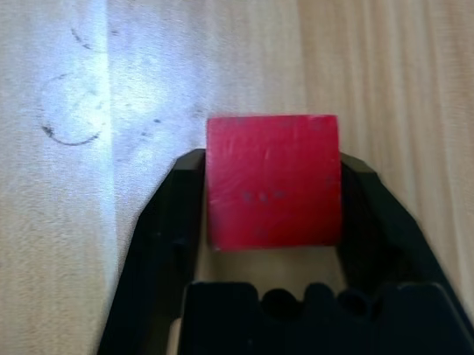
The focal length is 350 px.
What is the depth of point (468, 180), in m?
0.146
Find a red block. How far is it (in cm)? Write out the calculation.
Location: (273, 166)
Endpoints: (208, 184), (340, 181)
Apparent span = sqrt((340 - 208)**2 + (184 - 181)**2) = 132 px
Physical span ~ 4.1 cm
Distance = focal length * physical span / apparent span = 350 * 4.1 / 132 = 10.9 cm
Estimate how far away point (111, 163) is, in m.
0.139
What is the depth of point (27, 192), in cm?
13.5
